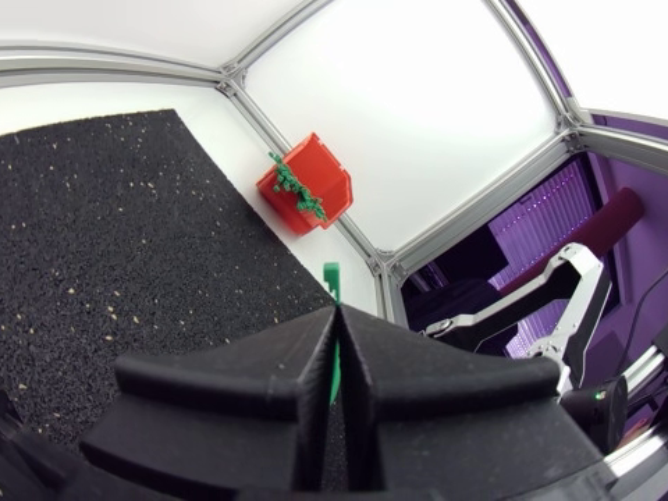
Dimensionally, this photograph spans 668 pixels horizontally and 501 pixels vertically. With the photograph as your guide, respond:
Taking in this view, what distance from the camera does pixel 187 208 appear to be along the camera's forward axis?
0.342 meters

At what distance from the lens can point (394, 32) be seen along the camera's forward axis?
2.186ft

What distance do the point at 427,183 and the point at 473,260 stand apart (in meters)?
1.392

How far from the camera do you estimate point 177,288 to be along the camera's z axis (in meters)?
0.266

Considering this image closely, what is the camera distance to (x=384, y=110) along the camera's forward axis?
0.761m

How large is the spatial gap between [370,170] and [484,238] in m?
1.442

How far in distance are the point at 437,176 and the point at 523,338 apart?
3.224 metres

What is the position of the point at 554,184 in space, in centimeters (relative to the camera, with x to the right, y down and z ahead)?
(204.2, -57.3, 236.2)

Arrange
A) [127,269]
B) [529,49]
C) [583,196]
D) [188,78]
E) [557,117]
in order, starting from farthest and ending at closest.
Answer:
1. [583,196]
2. [557,117]
3. [529,49]
4. [188,78]
5. [127,269]

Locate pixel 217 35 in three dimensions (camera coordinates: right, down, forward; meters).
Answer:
(-0.253, -0.456, 0.531)

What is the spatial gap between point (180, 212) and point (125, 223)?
0.279 feet

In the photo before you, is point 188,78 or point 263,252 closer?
point 263,252

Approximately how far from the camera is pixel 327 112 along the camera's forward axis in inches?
30.36

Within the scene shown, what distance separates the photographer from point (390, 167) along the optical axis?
0.826m

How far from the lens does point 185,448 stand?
31 mm

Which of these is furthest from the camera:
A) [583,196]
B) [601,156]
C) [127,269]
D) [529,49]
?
[583,196]

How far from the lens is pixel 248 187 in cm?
54.1

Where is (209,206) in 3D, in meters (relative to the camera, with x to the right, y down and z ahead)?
(-0.162, -0.055, 0.386)

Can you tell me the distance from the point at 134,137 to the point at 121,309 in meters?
0.228

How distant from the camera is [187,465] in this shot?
0.093ft

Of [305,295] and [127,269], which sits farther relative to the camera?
[305,295]

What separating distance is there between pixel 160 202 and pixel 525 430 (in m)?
0.355

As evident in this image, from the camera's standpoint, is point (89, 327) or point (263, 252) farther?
point (263, 252)
